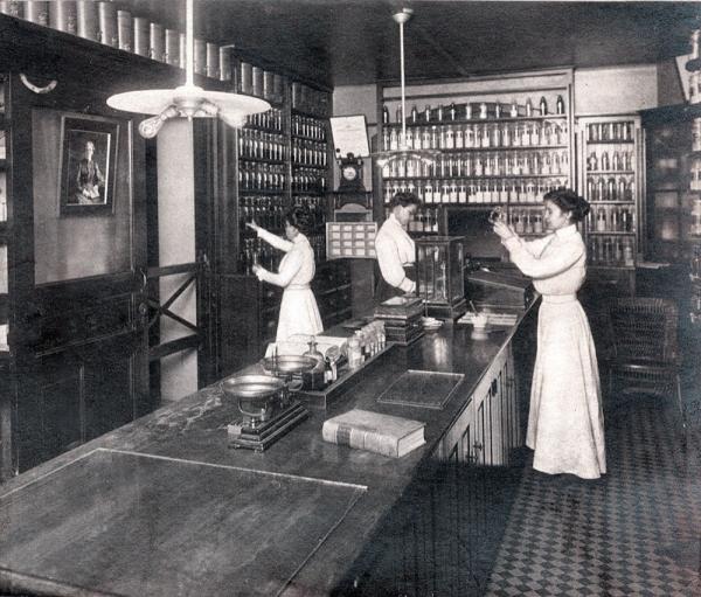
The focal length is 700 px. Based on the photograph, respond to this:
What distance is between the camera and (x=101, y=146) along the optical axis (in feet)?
14.8

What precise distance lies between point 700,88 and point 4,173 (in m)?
4.68

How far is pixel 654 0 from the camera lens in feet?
15.4

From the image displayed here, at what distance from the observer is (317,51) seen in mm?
6312

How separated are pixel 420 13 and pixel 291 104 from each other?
2293mm

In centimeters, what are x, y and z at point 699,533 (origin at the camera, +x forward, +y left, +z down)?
(338, -169, 114)

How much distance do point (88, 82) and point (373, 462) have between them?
338 cm

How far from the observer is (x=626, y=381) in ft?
18.7

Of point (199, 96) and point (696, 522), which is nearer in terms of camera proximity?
point (199, 96)

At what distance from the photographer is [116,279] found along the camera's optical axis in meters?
4.67

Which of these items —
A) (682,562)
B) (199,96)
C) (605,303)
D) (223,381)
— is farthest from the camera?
(605,303)

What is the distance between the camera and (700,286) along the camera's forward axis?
4574 millimetres

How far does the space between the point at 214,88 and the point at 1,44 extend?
6.89 ft

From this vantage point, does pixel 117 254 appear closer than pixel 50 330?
No

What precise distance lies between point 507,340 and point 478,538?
49.8 inches

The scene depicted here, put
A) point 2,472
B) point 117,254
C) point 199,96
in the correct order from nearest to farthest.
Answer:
point 199,96
point 2,472
point 117,254

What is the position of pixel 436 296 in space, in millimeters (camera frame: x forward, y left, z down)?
(4688, -578, -16)

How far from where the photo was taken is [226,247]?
19.7 ft

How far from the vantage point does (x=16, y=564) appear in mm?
1458

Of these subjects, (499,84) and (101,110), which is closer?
(101,110)

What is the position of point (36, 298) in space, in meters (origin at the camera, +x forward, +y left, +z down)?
(3.98, 1.79, 0.00)

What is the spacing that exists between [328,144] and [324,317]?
83.3 inches

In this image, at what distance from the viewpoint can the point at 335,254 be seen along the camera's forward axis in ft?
24.9
